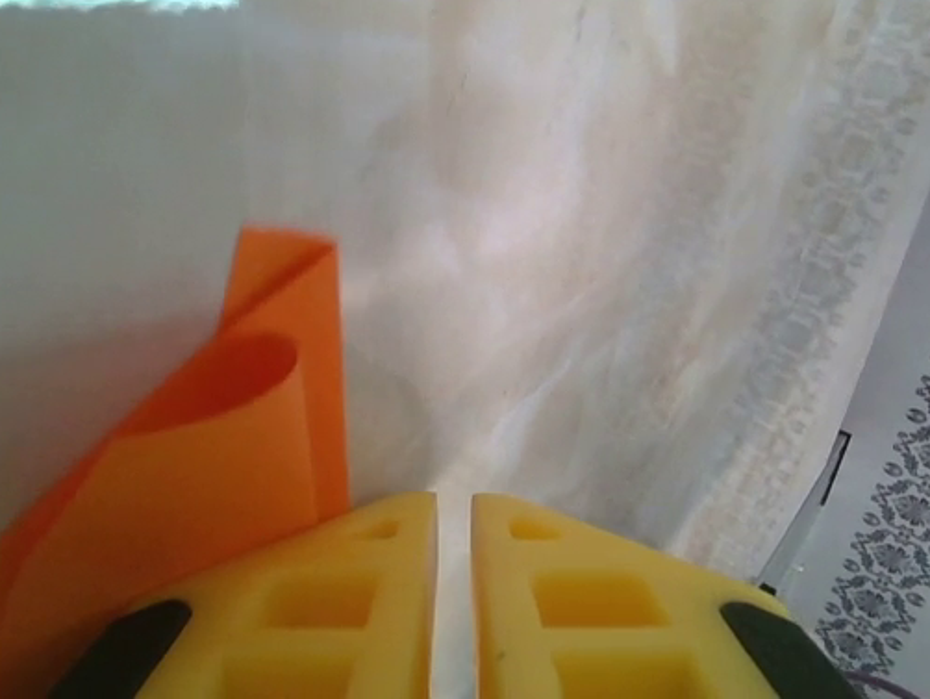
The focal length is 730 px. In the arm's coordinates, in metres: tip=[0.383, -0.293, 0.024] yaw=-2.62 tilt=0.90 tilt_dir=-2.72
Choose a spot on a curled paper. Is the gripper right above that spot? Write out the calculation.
Curled paper: pixel (223, 479)
Spot straight below the gripper: (414, 499)
Gap right in the picture ≈ -0.026 m
Gap up in the picture ≈ 0.027 m
Picture right, in the arm's axes = (cos(yaw), sin(yaw)) = (cos(-2.62), sin(-2.62)) = (-0.867, -0.498)
Picture up, in the arm's axes = (-sin(yaw), cos(yaw)) = (0.498, -0.867)
Move = gap right · picture right + gap up · picture up = -0.026 · (-0.867, -0.498) + 0.027 · (0.498, -0.867) = (0.036, -0.010) m
Target = tip + move = (0.383, -0.293) + (0.036, -0.010) = (0.419, -0.303) m
Distance to move = √(0.036² + (-0.010)²) = 0.037 m
Lined up (within 0.02 m)? 0.037 ≥ 0.02, so no
